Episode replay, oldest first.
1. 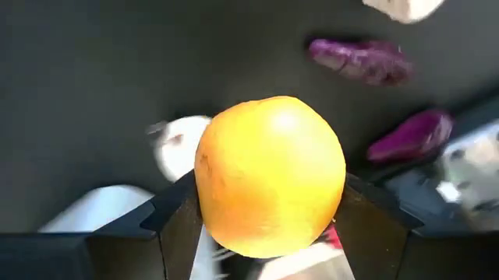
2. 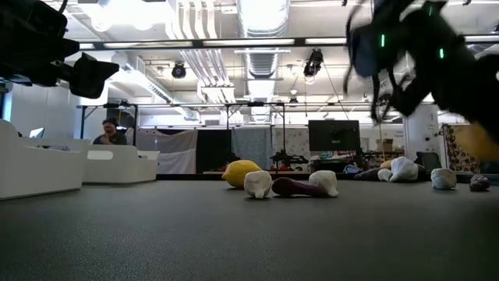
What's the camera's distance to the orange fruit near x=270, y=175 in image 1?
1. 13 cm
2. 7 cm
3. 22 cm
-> 2.
